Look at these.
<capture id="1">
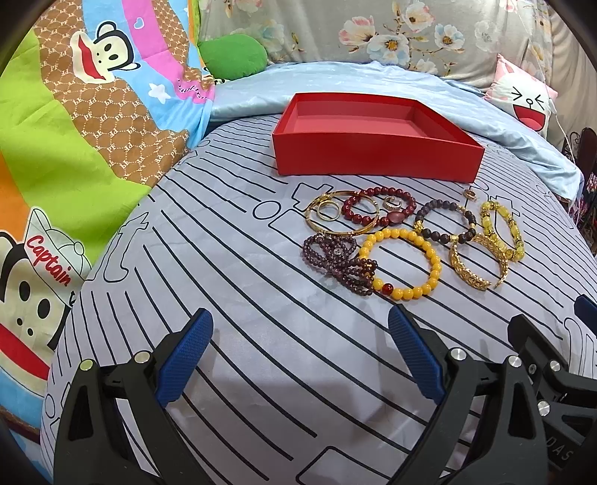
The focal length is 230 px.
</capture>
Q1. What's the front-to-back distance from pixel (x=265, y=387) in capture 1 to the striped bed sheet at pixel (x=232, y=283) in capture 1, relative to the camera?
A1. Something like 4.8 cm.

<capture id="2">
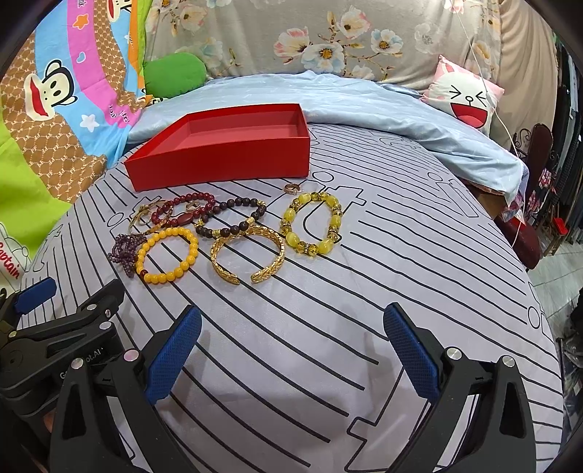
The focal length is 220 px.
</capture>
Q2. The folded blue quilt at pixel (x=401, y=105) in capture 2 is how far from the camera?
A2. 59.0 cm from the camera.

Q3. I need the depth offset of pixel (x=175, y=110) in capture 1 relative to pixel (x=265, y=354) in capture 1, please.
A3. 26.1 cm behind.

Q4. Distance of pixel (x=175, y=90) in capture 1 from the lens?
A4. Around 39.5 cm.

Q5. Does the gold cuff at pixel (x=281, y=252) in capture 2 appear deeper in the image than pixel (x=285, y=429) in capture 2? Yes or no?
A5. Yes

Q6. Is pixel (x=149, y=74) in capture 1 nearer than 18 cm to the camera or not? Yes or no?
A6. No

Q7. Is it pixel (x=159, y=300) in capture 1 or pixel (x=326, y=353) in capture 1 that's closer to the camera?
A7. That would be pixel (x=326, y=353) in capture 1.

